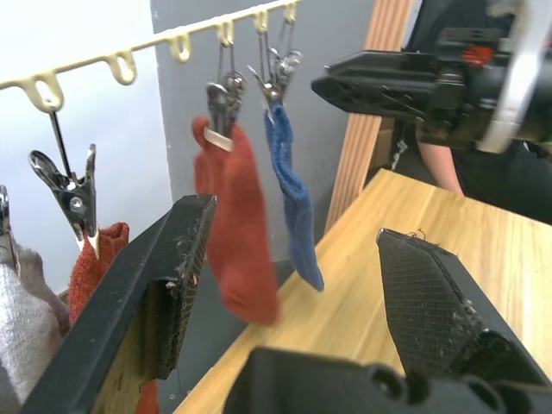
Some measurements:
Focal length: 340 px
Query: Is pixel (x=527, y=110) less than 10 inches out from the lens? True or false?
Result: True
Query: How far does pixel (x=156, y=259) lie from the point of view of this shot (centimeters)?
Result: Approximately 6.7 centimeters
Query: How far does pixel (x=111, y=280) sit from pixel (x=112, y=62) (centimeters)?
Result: Approximately 11.8 centimeters
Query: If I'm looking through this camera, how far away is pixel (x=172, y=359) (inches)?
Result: Approximately 2.8 inches
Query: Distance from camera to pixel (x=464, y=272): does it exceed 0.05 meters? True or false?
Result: True
